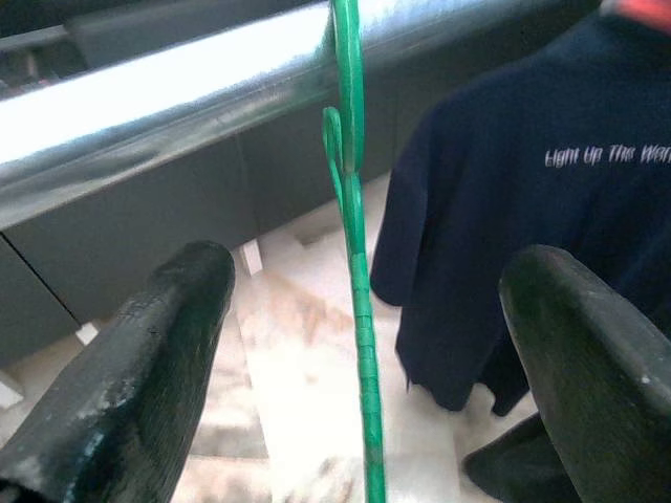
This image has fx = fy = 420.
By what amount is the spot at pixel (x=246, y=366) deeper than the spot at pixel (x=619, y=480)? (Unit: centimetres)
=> 85.3cm.
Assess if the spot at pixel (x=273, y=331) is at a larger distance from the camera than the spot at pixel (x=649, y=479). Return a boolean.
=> True
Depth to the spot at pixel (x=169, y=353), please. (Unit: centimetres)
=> 6.4cm.
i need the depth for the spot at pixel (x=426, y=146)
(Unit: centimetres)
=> 39.2cm.
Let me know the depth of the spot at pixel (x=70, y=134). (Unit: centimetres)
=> 9.1cm.
